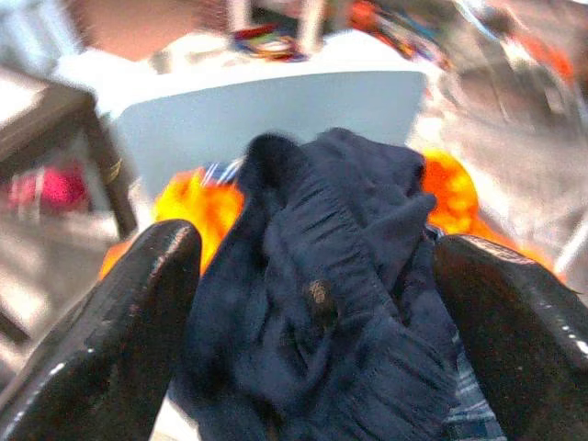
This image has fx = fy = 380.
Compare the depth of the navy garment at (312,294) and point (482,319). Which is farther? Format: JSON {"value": "navy garment at (312,294)"}
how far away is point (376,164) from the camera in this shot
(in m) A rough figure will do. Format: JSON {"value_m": 0.38}
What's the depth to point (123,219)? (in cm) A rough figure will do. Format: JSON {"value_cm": 95}
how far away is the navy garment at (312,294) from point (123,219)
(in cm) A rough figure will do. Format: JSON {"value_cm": 86}
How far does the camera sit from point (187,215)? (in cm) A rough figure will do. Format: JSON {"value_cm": 25}
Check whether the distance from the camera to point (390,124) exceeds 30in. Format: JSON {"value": false}
